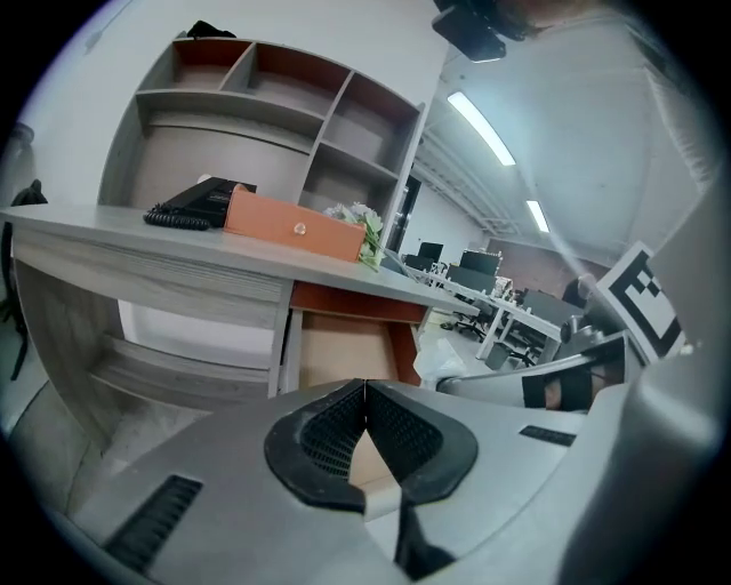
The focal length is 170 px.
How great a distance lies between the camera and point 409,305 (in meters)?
0.26

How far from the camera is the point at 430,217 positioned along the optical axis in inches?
147.81

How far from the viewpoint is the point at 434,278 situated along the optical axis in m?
2.73

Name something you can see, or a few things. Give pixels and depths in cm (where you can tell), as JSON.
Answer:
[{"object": "desk drawer", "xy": [342, 350], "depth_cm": 25.6}, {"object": "orange box", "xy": [296, 227], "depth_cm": 26.7}, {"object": "black phone", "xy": [189, 210]}]

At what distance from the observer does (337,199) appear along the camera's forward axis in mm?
534

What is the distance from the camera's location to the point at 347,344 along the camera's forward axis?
0.27 m

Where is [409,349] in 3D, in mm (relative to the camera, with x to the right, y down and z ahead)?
(72, 92, 269)

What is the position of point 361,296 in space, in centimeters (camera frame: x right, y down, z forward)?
(-0.5, 0.4, 22.5)

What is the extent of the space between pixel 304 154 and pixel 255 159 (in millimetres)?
153

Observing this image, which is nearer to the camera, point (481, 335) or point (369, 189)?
point (369, 189)

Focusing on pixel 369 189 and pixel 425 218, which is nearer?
pixel 369 189

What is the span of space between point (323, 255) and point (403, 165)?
0.41m

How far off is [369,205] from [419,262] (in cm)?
285.3

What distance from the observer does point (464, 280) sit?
89.75 inches

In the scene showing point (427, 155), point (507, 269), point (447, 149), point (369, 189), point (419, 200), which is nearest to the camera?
point (369, 189)

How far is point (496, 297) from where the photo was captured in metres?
1.87

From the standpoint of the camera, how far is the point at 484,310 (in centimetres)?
269.5

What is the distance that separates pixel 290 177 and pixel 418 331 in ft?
1.84
